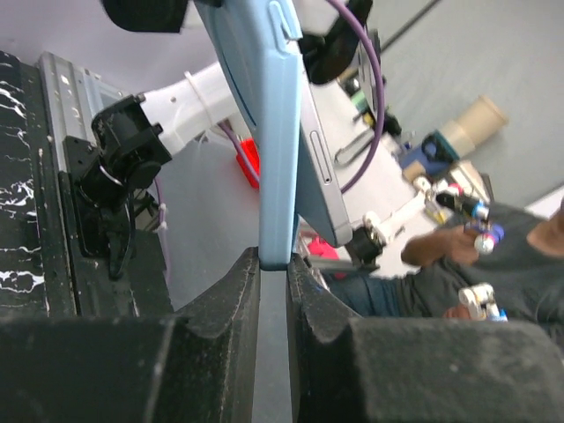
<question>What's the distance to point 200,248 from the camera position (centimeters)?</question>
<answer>57.6</answer>
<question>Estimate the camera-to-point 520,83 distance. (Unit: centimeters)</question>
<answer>217.7</answer>
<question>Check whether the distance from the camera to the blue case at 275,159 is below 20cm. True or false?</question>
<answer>True</answer>
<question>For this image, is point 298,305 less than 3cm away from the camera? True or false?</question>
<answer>False</answer>
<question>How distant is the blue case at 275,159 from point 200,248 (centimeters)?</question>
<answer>48.1</answer>
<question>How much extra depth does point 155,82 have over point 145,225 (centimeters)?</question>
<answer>18.7</answer>
